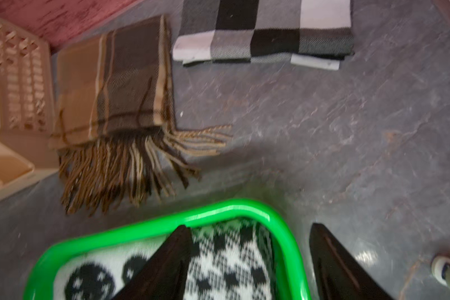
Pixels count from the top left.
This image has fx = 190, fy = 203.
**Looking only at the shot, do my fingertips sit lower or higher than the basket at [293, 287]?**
higher

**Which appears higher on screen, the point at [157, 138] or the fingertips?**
the point at [157, 138]

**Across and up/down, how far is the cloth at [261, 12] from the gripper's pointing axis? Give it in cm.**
right: 2.0 centimeters; up: 11.4 centimeters

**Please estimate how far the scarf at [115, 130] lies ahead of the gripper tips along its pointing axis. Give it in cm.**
24.7 centimeters

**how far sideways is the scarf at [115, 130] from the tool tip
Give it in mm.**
left: 247 millimeters

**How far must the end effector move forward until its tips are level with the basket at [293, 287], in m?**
0.040 meters

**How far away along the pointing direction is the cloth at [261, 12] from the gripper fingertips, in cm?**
32.0 centimeters

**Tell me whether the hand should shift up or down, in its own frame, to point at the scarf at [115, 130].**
down

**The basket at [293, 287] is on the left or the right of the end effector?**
right

